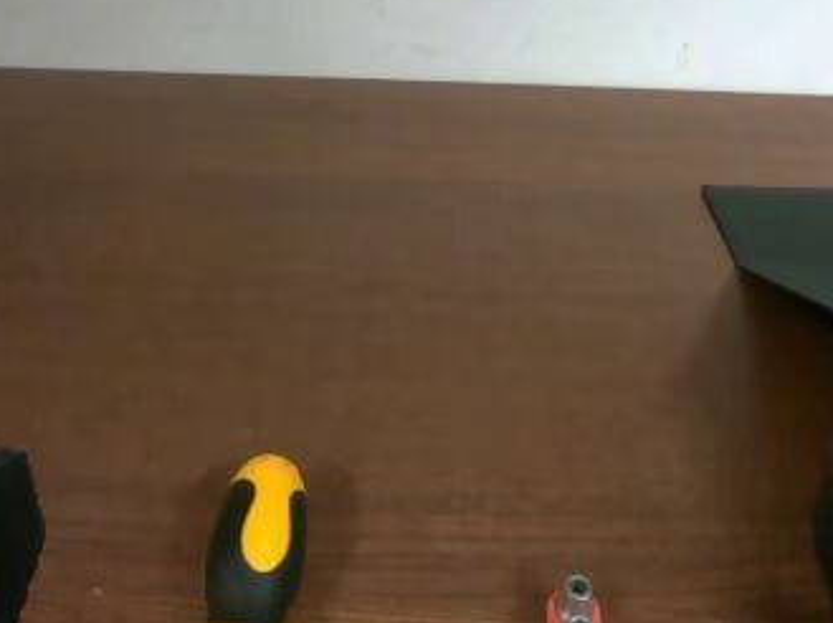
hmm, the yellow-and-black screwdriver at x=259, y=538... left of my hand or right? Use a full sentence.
Relative to my fingers, the yellow-and-black screwdriver at x=259, y=538 is on my left.
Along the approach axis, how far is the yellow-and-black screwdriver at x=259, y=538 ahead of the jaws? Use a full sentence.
In the pointing direction, the distance still to close between the jaws and the yellow-and-black screwdriver at x=259, y=538 is 11 centimeters.
